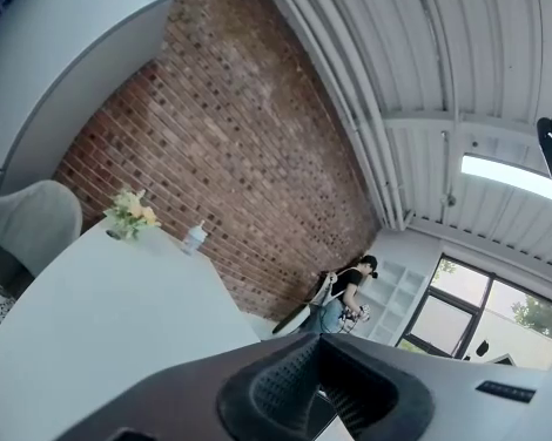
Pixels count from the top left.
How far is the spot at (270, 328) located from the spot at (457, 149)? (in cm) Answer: 299.2 centimeters
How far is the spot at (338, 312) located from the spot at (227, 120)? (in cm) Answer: 189.8 centimeters
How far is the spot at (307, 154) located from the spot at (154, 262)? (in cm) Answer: 150.0 centimeters
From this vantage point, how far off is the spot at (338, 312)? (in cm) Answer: 150.5 centimeters
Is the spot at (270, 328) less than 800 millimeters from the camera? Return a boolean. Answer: false
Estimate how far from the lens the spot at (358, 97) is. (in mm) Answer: 1525 millimeters
